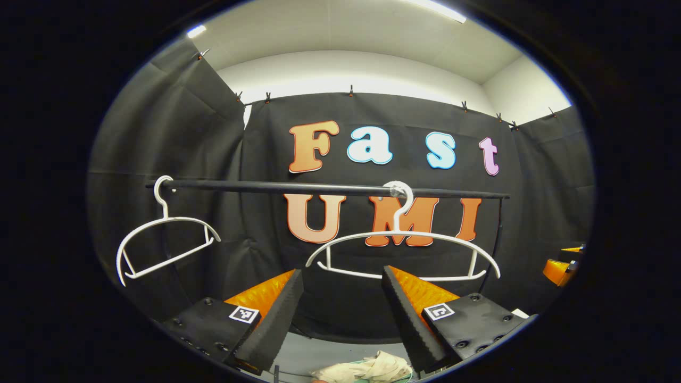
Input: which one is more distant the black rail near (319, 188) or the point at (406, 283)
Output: The black rail near (319, 188), I'd say.
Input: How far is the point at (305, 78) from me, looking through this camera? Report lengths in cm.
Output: Approximately 108 centimetres.
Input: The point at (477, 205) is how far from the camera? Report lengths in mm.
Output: Roughly 681 millimetres.
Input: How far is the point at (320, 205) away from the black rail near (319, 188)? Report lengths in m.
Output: Approximately 0.58 metres.
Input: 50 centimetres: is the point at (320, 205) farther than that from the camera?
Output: Yes.
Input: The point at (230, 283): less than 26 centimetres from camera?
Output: No.
